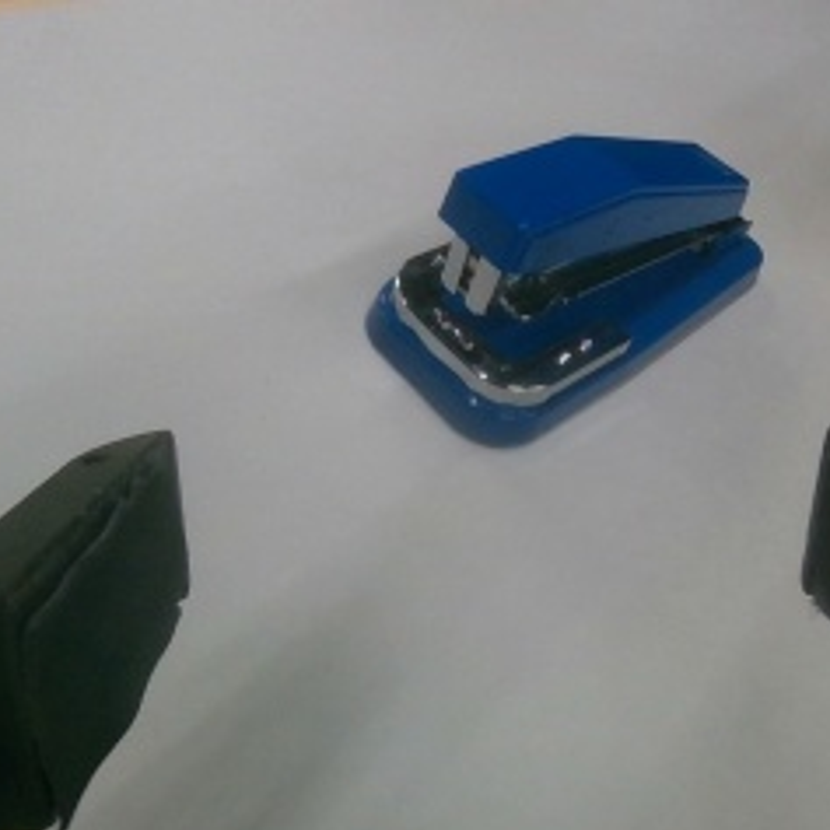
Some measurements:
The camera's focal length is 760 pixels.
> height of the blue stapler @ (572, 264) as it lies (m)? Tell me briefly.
In this pose, the height of the blue stapler @ (572, 264) is 0.054 metres.
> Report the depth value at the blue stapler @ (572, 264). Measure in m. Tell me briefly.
The distance from the camera to the blue stapler @ (572, 264) is 0.200 metres.
